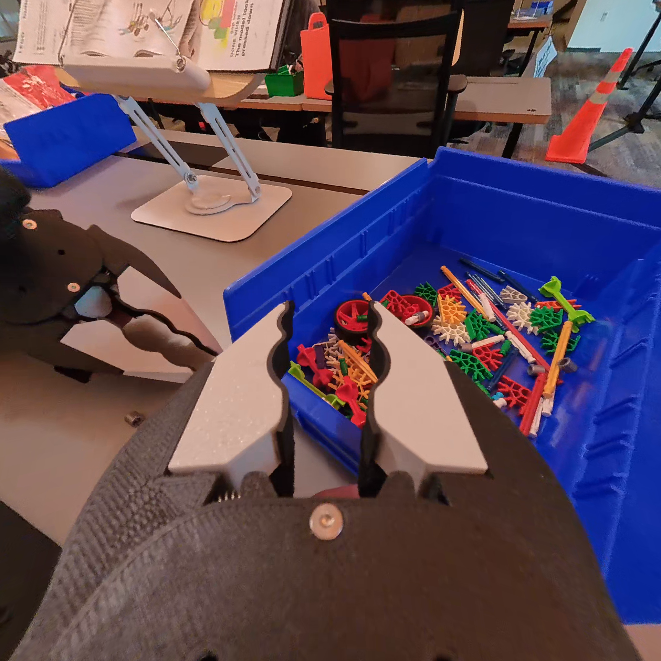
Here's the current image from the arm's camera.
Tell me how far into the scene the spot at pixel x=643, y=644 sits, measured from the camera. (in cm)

13.8 cm

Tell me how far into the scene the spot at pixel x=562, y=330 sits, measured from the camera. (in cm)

24.5 cm

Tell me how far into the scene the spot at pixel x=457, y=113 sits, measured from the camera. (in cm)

127.6 cm

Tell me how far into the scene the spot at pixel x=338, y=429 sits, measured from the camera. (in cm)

16.1 cm

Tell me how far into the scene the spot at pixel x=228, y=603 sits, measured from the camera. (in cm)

4.0 cm

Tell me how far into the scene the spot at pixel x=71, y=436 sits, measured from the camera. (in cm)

22.2 cm

